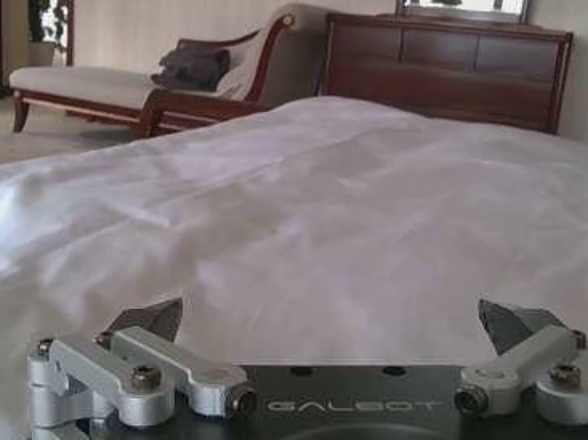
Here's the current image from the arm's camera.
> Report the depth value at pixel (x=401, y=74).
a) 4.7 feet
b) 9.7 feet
b) 9.7 feet
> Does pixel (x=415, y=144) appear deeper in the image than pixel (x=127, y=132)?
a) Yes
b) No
b) No
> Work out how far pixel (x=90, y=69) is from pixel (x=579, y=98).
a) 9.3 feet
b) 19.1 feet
a) 9.3 feet
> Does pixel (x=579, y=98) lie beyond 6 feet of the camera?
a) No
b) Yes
b) Yes
